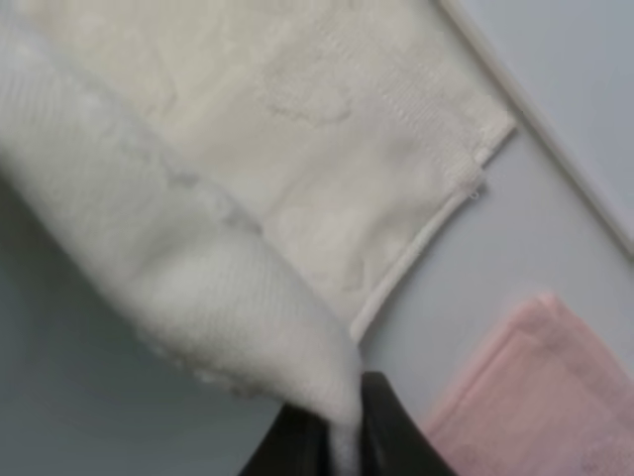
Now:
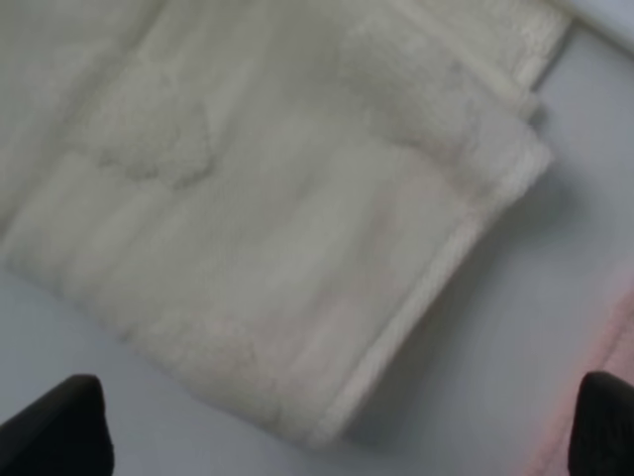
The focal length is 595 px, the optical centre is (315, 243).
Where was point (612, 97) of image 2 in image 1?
[508, 187]
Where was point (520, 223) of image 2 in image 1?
[438, 253]
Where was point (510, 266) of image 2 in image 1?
[426, 281]
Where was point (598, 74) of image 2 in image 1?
[503, 170]
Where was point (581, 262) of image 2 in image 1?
[469, 289]
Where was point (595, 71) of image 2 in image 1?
[502, 168]
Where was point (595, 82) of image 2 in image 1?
[501, 174]
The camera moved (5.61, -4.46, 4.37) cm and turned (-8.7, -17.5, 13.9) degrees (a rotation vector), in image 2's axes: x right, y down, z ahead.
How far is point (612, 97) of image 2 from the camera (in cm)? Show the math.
In image 1: (508, 187)
Lens distortion: small
Without the rotation = (508, 187) rotated by (8.7, 17.5, -13.9) degrees = (712, -3)
Disparity in x = 712 - 612 = 100 px
Pixels from centre = 712 - 315 = 397 px
Depth = (focal length * move right - pixels from centre * move ahead) / disparity = (595 * 5.61 - 397 * 4.37) / 100 = (3337.95 - 1734.89) / 100 = 1603.06 / 100 = 16.0 cm
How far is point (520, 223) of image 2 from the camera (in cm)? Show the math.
In image 1: (438, 253)
Lens distortion: small
Without the rotation = (438, 253) rotated by (8.7, 17.5, -13.9) degrees = (636, 100)
Disparity in y = 100 - 223 = -123 px
Pixels from centre = 100 - 243 = -143 px
Depth = (focal length * move down - pixels from centre * move ahead) / disparity = (595 * (-4.46) - (-143) * 4.37) / (-123) = (-2653.7 - (-624.91)) / (-123) = -2028.79 / (-123) = 16.5 cm
